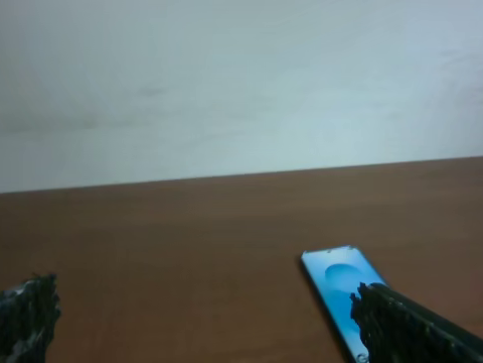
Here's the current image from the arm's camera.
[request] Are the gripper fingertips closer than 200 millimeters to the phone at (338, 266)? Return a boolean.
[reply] False
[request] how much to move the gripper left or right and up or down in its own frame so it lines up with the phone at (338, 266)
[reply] Right by 147 millimeters; down by 185 millimeters
